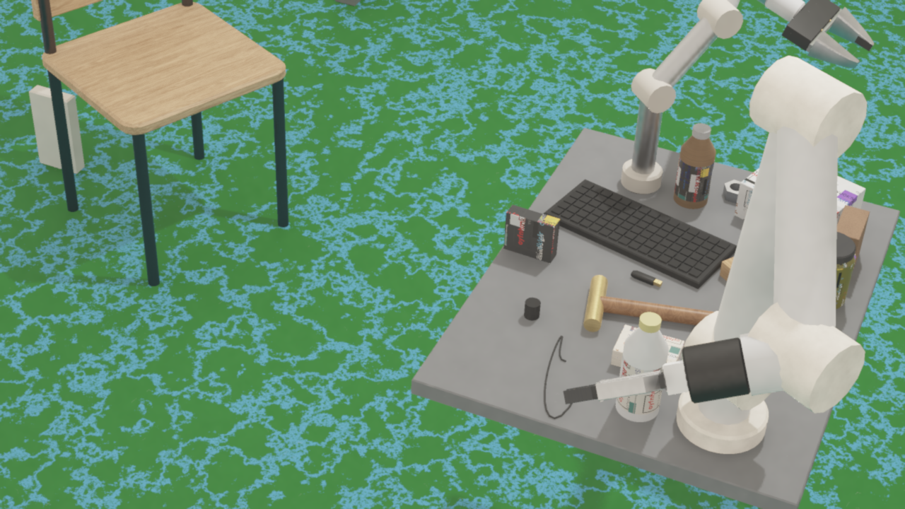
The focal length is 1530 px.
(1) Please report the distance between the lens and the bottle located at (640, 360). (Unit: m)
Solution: About 2.15 meters
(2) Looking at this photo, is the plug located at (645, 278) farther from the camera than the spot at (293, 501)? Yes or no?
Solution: No
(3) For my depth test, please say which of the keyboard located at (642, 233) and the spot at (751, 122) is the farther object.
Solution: The spot at (751, 122)
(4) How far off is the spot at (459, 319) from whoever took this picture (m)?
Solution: About 2.38 meters
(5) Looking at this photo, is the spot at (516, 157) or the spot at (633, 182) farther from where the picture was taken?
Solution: The spot at (516, 157)
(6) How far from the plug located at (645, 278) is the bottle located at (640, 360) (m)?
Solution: About 0.34 meters
